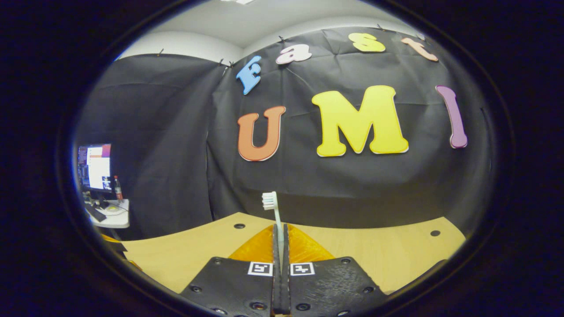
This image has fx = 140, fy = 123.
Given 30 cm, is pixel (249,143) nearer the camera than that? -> Nope
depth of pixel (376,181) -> 41.8 cm or so.
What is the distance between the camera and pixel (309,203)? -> Estimated at 53.7 cm.
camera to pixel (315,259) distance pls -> I'd estimate 7.0 cm.
